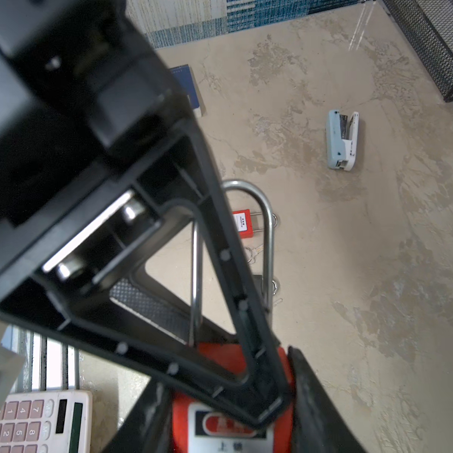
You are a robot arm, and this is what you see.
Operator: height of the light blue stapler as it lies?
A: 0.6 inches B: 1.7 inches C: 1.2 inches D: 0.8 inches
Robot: C
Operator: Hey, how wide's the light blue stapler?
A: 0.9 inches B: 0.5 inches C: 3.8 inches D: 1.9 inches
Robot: D
